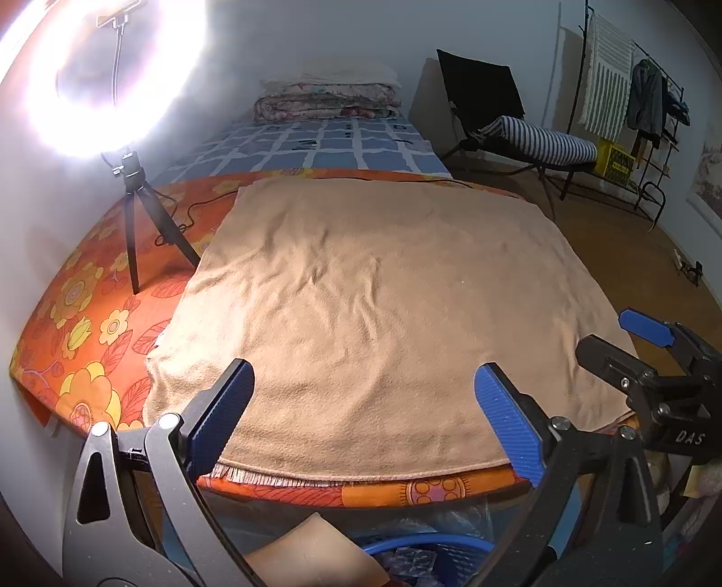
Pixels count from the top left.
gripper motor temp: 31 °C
> Looking from the camera, how much further away is the black chair seen at 483,94 than the point at 212,99? (in centimeters)
27.2
> More than 260 cm between the camera and the point at 580,199?
No
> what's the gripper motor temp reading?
The gripper motor temp is 31 °C.
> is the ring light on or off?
The ring light is on.
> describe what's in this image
A gripper's view of a bedroom, with a tan cloth spread over an orange floral cover in front, a lit light on a stand at the left, and a bed, a chair and a clothes rack behind.
> Please verify whether the lens is less than 20 cm from the tan blanket seen at 383,294.
No
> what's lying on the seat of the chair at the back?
a striped cushion or rolled cloth
